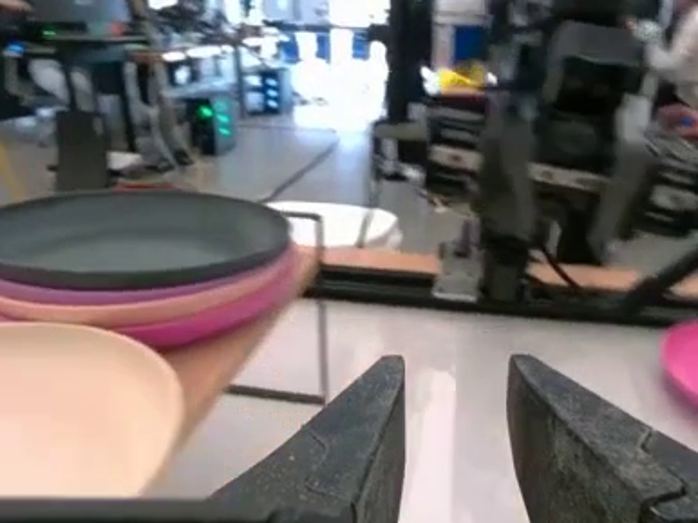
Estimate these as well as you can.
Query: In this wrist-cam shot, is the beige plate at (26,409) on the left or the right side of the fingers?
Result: That's left.
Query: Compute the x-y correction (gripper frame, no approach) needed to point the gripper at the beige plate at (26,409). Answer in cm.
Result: In gripper coordinates, pointing the fingers straight at the beige plate at (26,409) calls for a shift of 19.7 cm to the left and 10.0 cm down.
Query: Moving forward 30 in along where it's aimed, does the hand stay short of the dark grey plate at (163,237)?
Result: No.
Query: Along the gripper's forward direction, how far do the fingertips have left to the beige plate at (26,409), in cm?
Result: Still 15.2 cm.
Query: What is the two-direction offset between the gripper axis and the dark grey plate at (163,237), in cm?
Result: The gripper should go 18.1 cm to the left and 5.3 cm down.
